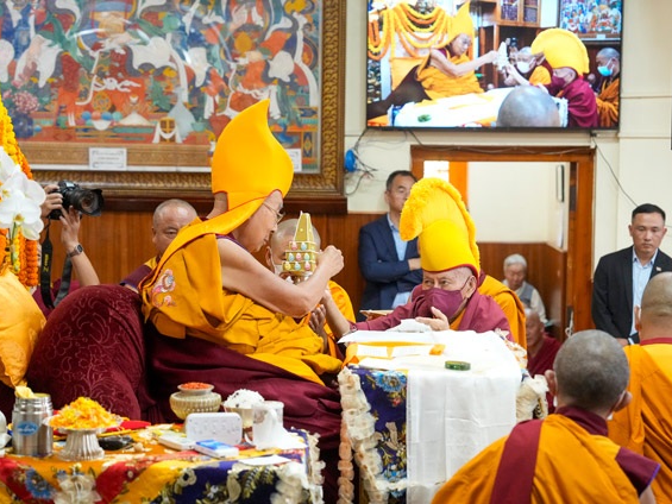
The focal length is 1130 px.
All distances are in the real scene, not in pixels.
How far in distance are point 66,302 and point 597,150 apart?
5181 mm

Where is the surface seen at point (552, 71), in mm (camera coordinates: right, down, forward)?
(1555, -1294, 8146)

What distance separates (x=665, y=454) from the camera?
3516 mm

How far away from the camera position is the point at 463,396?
12.4 ft

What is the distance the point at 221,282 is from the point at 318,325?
2.30 feet

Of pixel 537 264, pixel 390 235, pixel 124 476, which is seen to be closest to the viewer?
pixel 124 476

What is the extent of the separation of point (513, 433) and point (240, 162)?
1.84m

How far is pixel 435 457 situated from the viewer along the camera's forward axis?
12.5ft

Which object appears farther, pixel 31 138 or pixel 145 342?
pixel 31 138

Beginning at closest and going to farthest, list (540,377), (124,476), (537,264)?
1. (124,476)
2. (540,377)
3. (537,264)

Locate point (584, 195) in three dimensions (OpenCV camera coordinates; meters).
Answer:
(1.84, -0.42, 8.38)

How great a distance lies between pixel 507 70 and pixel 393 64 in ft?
2.69

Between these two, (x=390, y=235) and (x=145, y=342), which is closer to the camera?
(x=145, y=342)

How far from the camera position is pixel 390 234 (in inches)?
312

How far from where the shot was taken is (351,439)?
3850 millimetres

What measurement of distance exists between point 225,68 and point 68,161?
1309 millimetres

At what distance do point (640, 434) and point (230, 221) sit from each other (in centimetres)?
165

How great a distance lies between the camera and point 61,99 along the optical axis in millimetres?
8120

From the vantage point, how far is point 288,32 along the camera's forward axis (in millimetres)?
8149

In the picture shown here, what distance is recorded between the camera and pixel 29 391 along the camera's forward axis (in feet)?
10.5

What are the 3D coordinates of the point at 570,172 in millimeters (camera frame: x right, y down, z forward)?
(1819, -614, 8802)

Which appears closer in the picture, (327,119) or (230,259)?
(230,259)

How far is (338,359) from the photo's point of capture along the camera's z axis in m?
4.63
